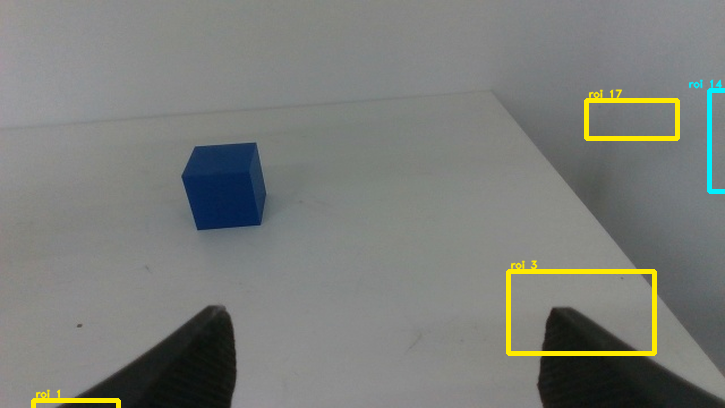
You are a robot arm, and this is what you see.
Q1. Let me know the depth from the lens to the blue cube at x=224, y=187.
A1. about 39.3 centimeters

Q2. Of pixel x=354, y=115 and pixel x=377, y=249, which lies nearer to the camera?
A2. pixel x=377, y=249

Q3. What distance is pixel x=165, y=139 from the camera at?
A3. about 56.7 centimeters

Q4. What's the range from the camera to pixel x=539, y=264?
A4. about 35.6 centimeters

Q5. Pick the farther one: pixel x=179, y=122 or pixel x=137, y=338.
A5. pixel x=179, y=122

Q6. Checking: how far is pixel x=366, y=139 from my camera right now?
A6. about 54.0 centimeters

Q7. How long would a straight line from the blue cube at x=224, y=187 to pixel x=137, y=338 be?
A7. about 12.6 centimeters

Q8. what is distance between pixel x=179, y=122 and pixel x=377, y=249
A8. about 34.4 centimeters

